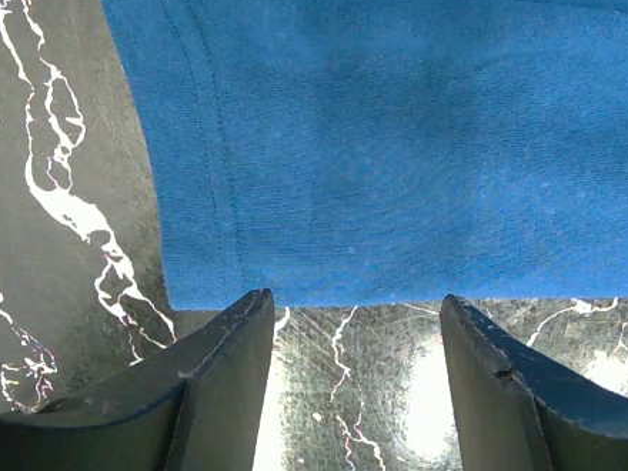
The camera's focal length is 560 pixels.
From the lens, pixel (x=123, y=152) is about 193 millimeters away.
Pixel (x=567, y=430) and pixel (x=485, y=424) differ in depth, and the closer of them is pixel (x=567, y=430).
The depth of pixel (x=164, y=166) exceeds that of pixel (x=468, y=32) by 29 millimeters.
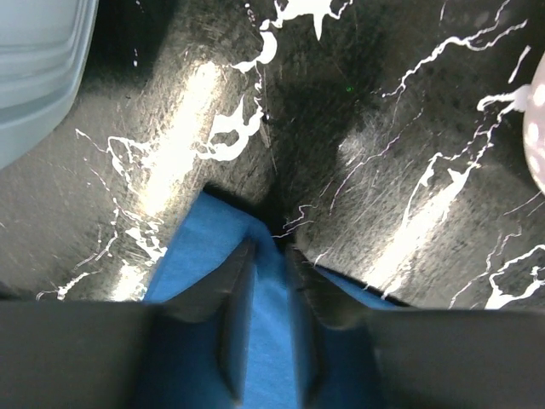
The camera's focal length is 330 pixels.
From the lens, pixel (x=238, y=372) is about 93 millimeters away.
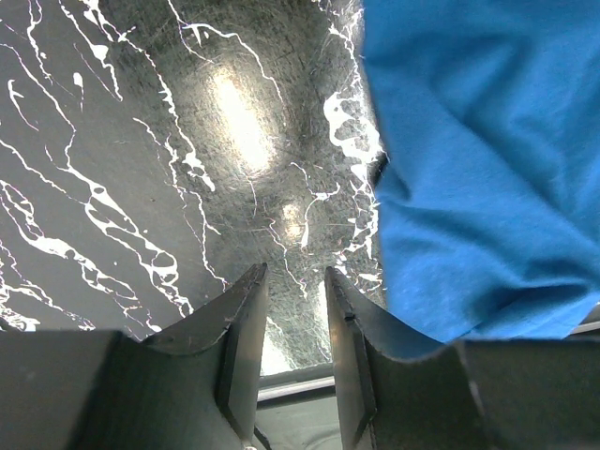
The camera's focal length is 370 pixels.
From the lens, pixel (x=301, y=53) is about 181 millimeters away.
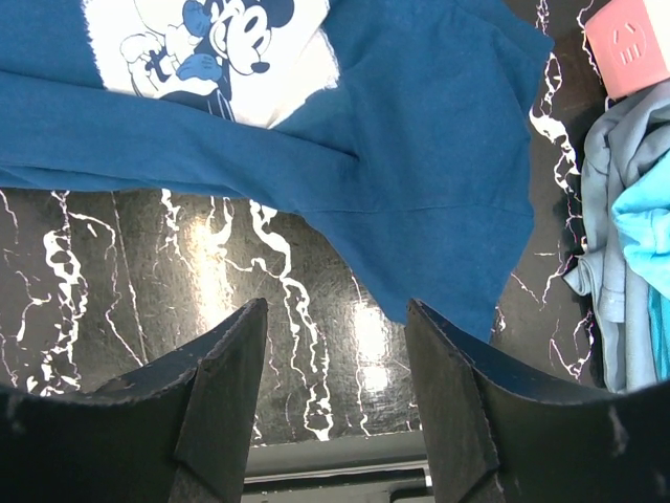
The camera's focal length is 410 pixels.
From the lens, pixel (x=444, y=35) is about 271 millimeters away.
